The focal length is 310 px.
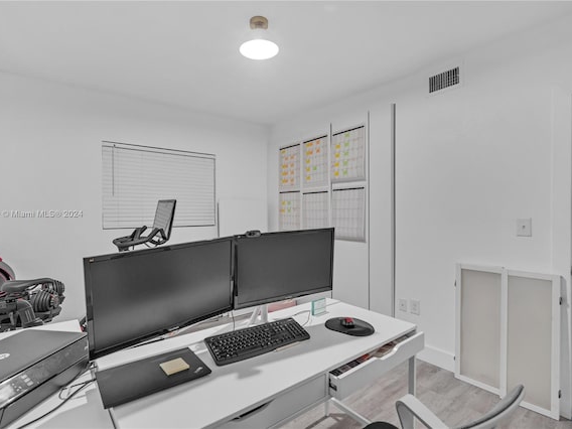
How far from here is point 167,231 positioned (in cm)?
255

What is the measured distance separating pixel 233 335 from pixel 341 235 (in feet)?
8.17

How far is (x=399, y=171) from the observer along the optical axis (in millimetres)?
3159

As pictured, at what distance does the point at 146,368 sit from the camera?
46.6 inches

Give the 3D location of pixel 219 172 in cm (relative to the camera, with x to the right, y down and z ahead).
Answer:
(-94, -58, 435)

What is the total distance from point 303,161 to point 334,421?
9.84 ft

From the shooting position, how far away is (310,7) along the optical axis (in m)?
2.03

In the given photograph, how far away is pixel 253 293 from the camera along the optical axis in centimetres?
156

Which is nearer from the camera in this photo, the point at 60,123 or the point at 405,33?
the point at 405,33

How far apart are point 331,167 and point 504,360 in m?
2.43

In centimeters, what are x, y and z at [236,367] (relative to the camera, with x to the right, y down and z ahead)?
(-20, 61, 124)

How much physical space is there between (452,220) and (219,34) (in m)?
2.43

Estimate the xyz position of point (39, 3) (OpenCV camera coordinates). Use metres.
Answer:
(-1.56, -1.34, 1.94)

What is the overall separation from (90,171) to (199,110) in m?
1.54

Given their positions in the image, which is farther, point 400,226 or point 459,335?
point 400,226

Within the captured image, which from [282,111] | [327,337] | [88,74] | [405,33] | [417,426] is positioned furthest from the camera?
[282,111]

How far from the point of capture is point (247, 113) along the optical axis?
4.25 metres

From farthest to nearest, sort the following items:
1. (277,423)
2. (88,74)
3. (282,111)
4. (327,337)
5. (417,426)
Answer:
(282,111) → (88,74) → (417,426) → (327,337) → (277,423)

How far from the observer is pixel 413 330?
1690 millimetres

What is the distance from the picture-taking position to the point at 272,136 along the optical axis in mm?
4824

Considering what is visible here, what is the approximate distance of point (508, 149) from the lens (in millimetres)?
2447

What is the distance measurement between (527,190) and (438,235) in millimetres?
737

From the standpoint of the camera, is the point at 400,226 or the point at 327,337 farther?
the point at 400,226
